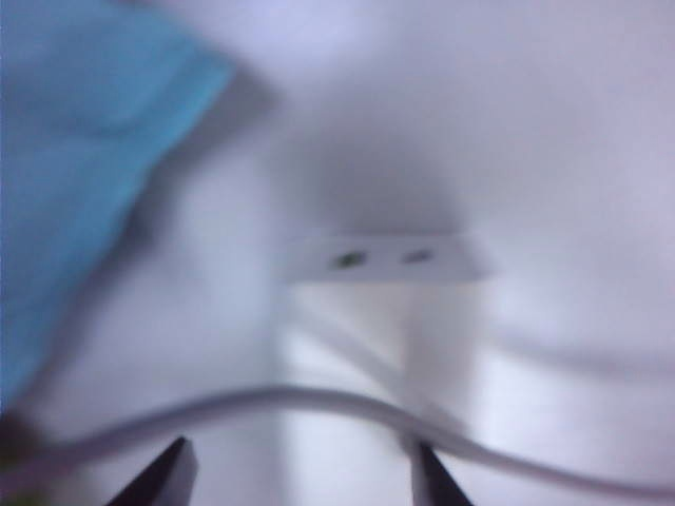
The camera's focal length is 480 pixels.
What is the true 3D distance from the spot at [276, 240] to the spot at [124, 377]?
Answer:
66 millimetres
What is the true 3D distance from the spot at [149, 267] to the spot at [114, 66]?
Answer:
52 millimetres
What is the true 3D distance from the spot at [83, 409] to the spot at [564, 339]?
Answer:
147 millimetres
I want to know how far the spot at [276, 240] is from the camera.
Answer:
130 millimetres
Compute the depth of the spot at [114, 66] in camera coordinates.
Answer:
116 millimetres
